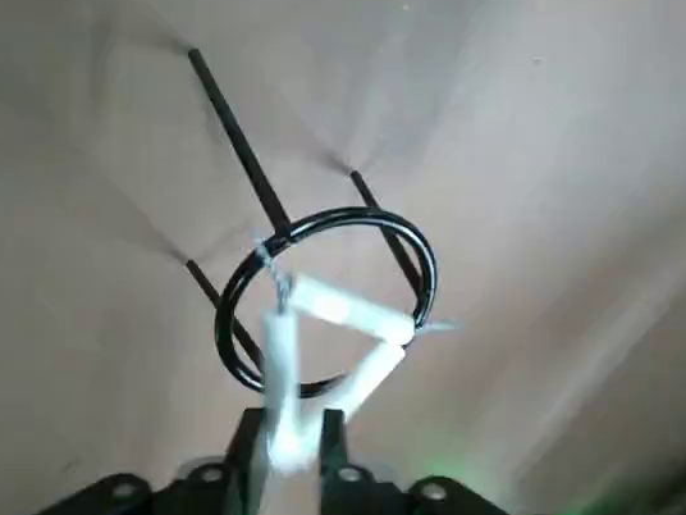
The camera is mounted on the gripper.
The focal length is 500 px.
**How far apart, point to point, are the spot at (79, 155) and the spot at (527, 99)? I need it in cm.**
~26 centimetres

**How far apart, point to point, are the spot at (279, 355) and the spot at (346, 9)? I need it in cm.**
~17 centimetres

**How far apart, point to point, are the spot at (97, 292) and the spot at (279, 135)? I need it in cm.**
~13 centimetres

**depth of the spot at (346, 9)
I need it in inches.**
The camera is 10 inches from the spot at (346, 9).

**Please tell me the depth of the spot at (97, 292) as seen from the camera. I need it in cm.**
Its depth is about 27 centimetres.

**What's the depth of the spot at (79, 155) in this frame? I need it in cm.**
Close to 23 centimetres.

